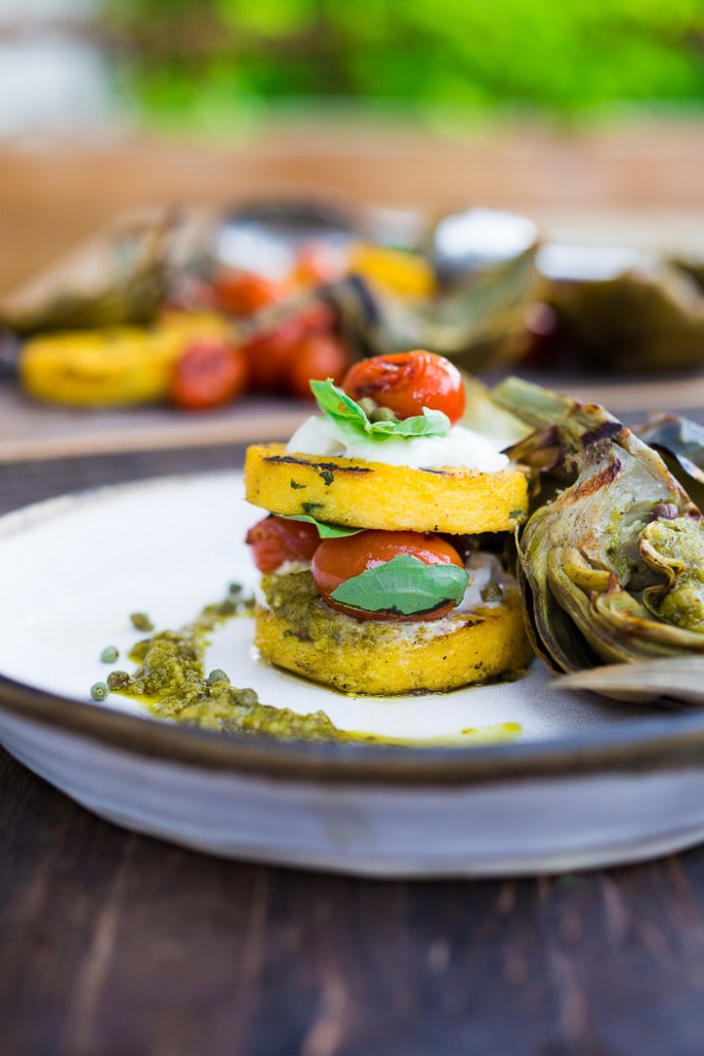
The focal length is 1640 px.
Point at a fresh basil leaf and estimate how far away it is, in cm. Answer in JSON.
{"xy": [375, 429], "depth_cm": 34.9}
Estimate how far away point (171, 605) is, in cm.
40.7
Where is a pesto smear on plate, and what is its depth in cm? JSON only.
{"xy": [224, 701], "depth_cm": 34.0}
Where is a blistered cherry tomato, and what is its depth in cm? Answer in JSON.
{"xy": [372, 556], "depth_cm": 35.5}
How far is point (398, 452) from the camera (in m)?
0.352
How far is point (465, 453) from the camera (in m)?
0.359
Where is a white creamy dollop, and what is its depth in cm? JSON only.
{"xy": [400, 447], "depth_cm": 35.3}
